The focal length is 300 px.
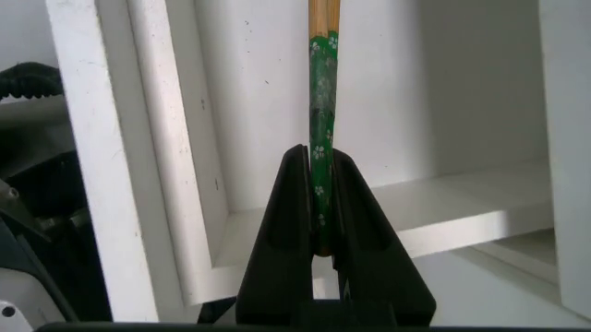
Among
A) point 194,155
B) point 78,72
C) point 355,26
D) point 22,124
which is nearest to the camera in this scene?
point 78,72

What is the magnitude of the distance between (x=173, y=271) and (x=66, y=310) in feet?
0.640

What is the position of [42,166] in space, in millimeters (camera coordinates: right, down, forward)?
(-345, 1, 404)

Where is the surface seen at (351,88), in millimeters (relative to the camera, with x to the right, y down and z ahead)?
(53, -72, 279)

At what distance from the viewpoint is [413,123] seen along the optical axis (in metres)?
0.288

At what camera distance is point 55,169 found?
40.5 centimetres

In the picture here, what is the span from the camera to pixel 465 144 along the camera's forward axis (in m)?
0.294

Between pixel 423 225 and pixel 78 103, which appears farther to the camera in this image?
pixel 423 225

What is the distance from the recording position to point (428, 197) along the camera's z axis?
0.236m

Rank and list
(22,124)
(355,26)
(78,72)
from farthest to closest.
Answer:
(22,124) → (355,26) → (78,72)

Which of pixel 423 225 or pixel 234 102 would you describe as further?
pixel 234 102

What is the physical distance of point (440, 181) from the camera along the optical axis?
28.1 cm

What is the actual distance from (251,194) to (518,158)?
0.890 feet

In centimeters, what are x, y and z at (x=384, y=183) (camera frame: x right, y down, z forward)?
(8.8, 1.7, 29.3)

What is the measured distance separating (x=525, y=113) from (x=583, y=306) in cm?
22.1

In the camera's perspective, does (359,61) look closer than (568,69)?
No

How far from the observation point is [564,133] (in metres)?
0.132

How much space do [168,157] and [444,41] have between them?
0.894 feet

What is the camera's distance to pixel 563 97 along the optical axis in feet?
0.424

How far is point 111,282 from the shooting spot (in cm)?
12.3

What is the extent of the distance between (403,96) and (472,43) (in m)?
0.086

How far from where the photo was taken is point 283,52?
0.275 metres

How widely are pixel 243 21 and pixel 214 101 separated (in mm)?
78
